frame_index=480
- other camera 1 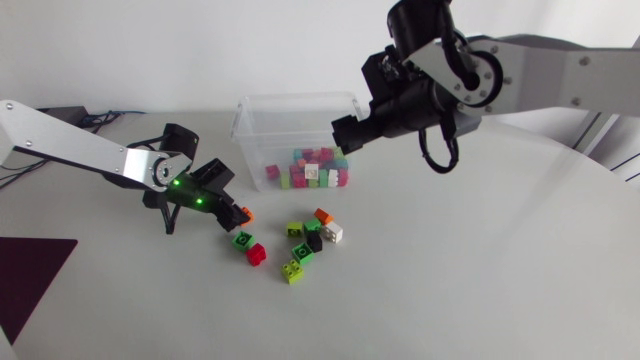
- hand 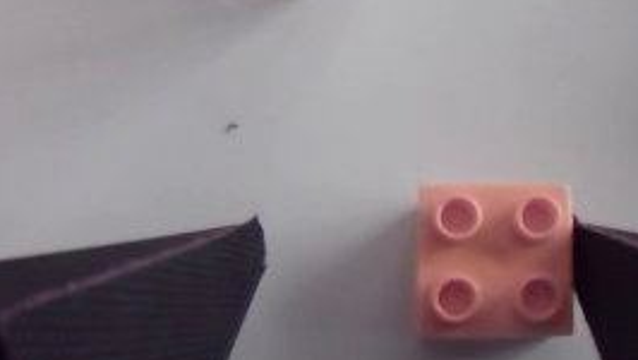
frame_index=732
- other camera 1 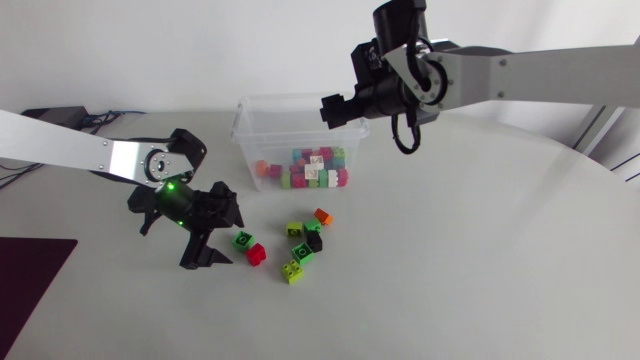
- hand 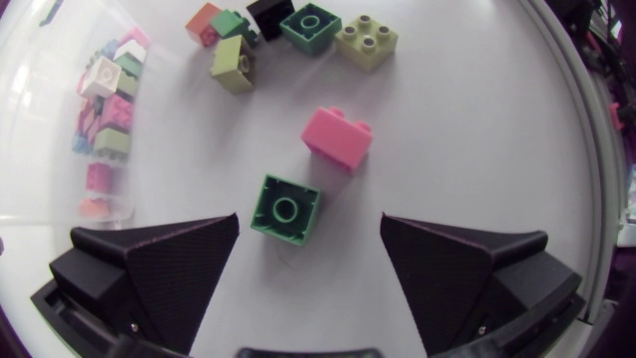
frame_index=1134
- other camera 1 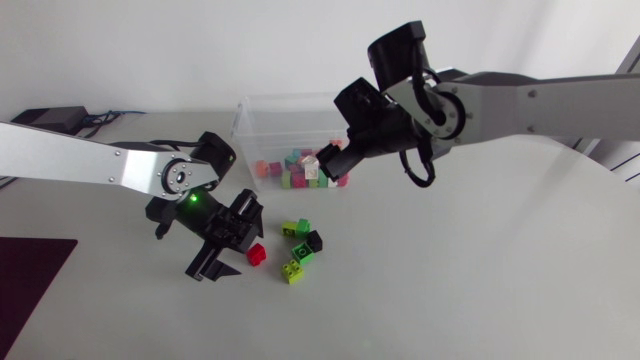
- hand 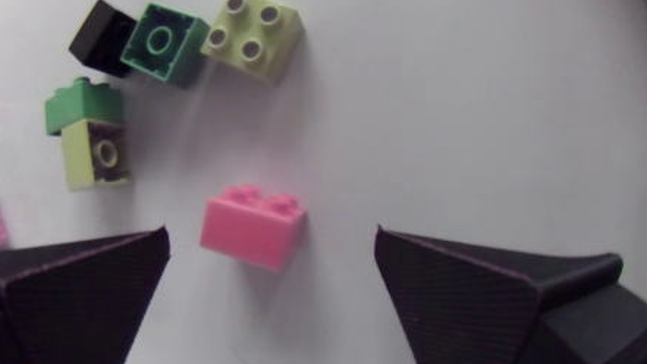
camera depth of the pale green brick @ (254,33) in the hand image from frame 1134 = 12 centimeters
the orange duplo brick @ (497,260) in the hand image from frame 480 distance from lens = 10 centimeters
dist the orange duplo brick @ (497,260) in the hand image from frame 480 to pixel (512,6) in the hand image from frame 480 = 8 centimeters
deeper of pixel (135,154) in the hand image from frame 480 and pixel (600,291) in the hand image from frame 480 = pixel (135,154) in the hand image from frame 480
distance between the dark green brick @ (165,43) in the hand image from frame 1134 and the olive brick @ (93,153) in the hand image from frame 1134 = 6 centimeters
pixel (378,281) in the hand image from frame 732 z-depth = 12 centimeters
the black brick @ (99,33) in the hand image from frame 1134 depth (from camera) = 11 centimeters
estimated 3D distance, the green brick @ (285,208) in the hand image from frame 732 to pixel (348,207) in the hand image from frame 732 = 4 centimeters
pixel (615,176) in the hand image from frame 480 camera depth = 12 centimeters
